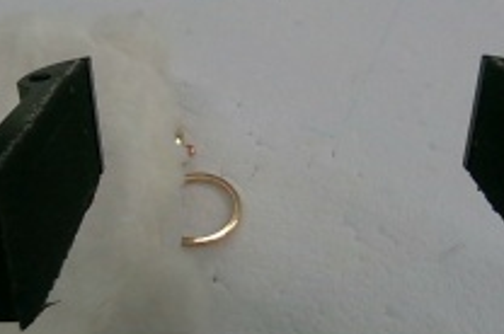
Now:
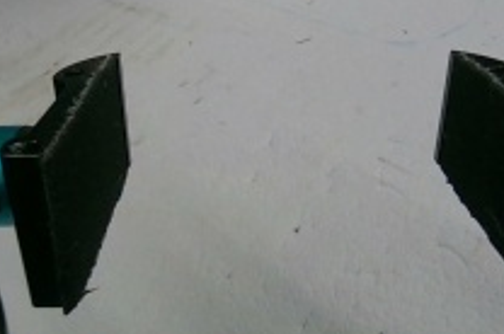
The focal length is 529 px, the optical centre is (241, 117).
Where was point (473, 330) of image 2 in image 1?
[248, 245]
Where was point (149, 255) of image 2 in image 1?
out of view
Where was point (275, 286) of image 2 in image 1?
hidden
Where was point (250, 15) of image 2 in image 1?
out of view
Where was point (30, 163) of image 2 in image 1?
on the gripper
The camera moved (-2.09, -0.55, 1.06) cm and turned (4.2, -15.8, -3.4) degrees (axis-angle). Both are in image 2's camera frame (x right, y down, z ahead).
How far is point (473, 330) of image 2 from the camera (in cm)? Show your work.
Match in image 1: (248, 245)
Lens distortion: small
With the camera's turn undone = (248, 245) rotated by (-4.2, 15.8, 3.4) degrees = (391, 298)
Disparity in x = 391 − 473 = -82 px
Pixels from centre = 391 − 241 = 150 px
Depth = (focal length × move right − pixels from centre × move ahead) / disparity = (529 × (-2.09) − 150 × 1.06) / (-82) = (-1105.61 − 159) / (-82) = -1264.61 / (-82) = 15.4 cm
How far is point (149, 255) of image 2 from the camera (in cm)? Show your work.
Match in image 1: out of view, so can't triangulate
Depth ≈ 18.2 cm
